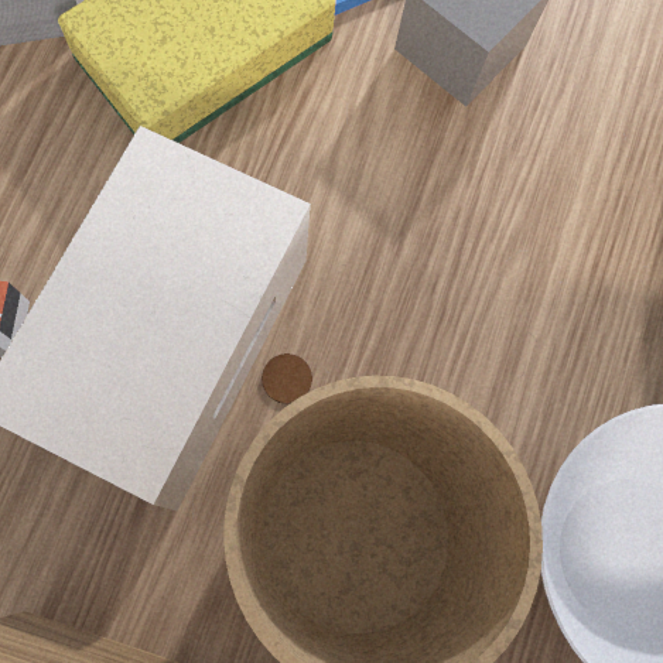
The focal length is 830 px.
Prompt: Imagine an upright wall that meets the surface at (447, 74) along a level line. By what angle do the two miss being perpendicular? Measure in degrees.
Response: 90

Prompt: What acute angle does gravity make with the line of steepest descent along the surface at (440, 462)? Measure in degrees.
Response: 4

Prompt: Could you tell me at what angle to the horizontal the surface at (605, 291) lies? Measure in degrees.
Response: 0

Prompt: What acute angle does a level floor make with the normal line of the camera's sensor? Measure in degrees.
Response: 75

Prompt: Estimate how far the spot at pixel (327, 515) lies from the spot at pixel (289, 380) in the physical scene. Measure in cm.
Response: 5.7

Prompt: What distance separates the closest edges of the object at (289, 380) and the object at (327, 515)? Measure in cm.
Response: 1.8

